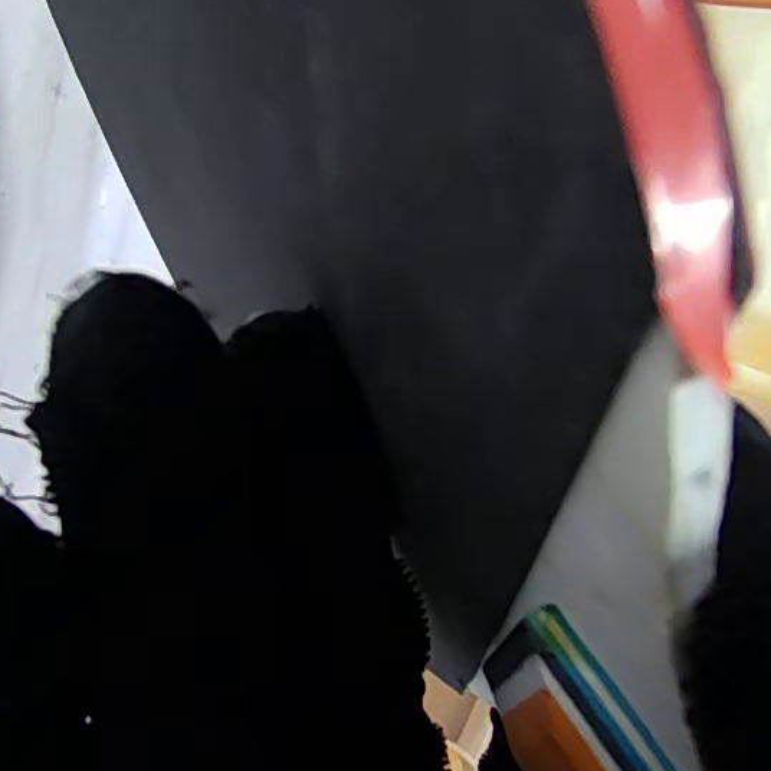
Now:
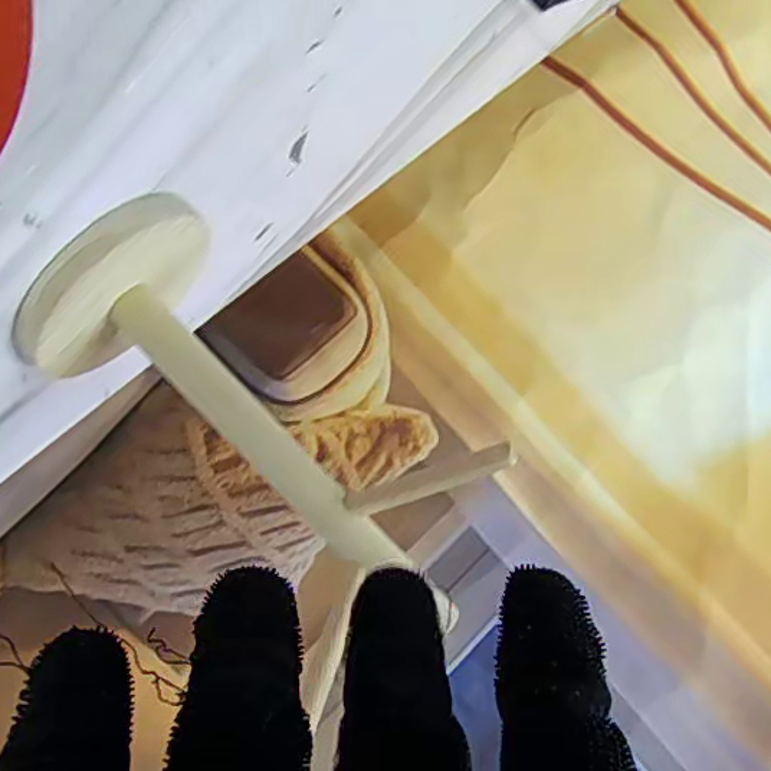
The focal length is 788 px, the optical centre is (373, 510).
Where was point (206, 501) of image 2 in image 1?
hidden
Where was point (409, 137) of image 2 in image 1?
hidden
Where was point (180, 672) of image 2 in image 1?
hidden
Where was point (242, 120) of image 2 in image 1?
hidden
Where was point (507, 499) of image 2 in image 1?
hidden
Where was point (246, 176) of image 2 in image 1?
hidden
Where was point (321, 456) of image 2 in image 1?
hidden
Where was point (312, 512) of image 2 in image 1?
hidden
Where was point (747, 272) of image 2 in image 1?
out of view
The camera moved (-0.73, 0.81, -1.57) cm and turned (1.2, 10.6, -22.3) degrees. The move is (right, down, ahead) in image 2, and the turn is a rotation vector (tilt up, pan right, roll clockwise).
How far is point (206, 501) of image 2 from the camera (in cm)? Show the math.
In image 1: hidden, so can't triangulate
Estimated depth ≈ 52.9 cm
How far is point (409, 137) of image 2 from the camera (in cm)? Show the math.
In image 1: hidden, so can't triangulate
Estimated depth ≈ 46.8 cm
